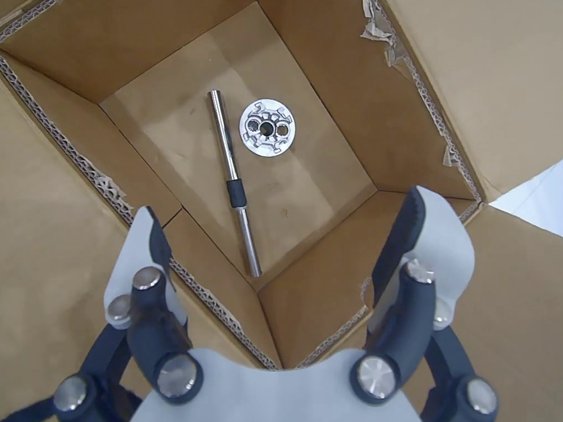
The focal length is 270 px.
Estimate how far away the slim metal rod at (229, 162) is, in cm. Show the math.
Actual span ≈ 22.5 cm
Endpoints: (212, 91), (256, 276)
Apparent span = √((256 − 212)² + (276 − 91)²) = 190 px
Distance from the camera = focal length × actual span / apparent span = 270 × 22.5 / 190 = 32.0 cm
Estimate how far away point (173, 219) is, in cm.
24.6
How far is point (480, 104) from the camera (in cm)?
20.4
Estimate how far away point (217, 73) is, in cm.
30.6
